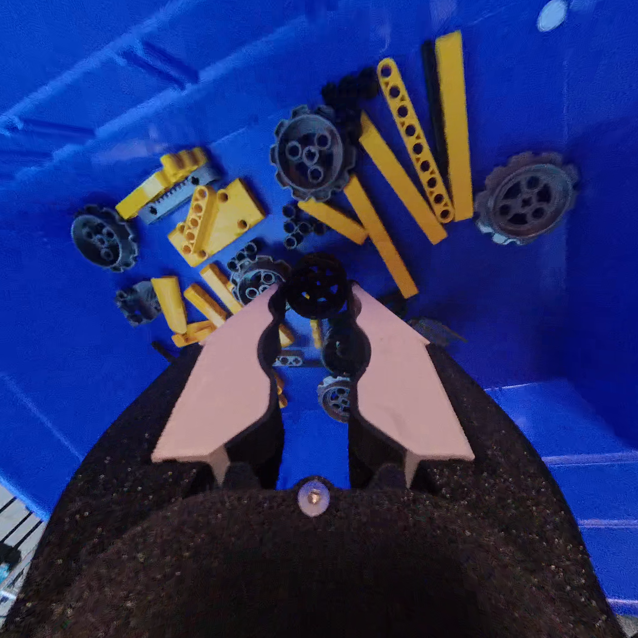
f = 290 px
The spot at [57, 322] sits 6.4 inches from the camera.
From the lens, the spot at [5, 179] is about 4.6 inches away.
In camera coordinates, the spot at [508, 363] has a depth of 6.8 inches.
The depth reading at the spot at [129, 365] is 7.7 inches.
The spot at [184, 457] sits 2.5 inches from the camera.
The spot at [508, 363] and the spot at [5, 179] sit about 10.3 inches from each other.
